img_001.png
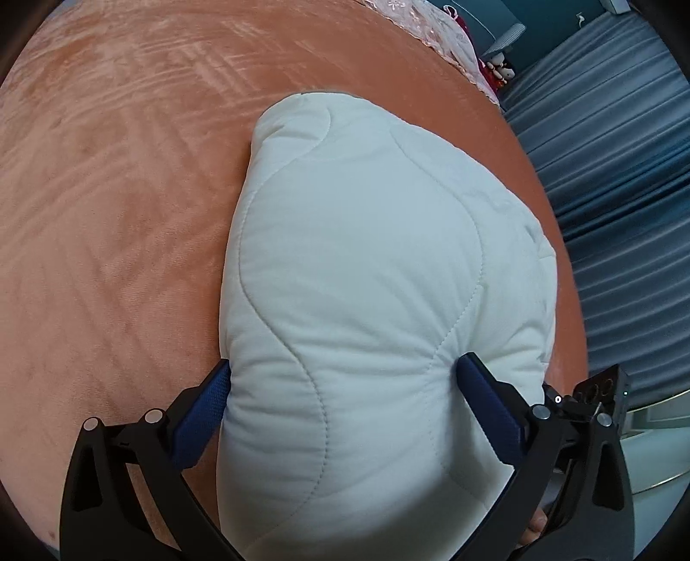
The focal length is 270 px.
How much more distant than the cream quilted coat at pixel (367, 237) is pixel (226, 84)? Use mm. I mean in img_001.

approx. 76 millimeters

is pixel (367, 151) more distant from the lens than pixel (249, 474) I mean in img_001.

yes

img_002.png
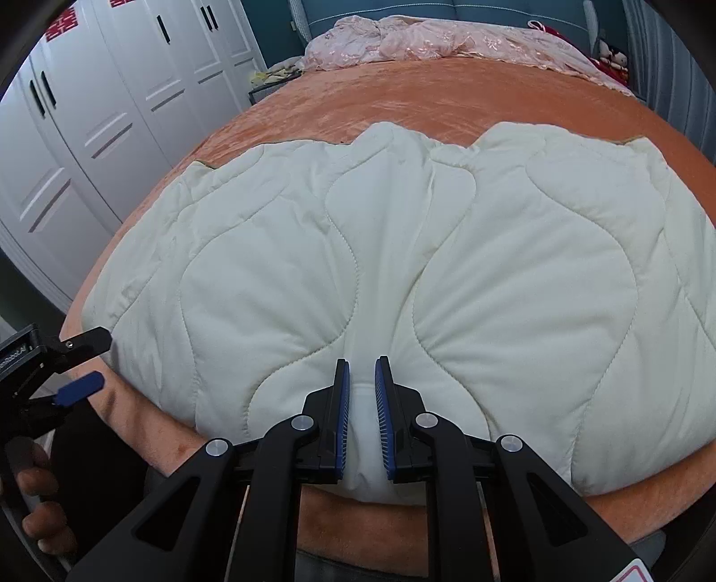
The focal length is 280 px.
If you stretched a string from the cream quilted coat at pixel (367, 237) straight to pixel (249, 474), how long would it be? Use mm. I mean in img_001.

approx. 111 millimeters

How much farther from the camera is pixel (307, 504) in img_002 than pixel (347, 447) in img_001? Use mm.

30 millimeters

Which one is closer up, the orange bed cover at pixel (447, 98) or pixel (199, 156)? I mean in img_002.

the orange bed cover at pixel (447, 98)

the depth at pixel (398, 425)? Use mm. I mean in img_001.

approx. 92 millimeters

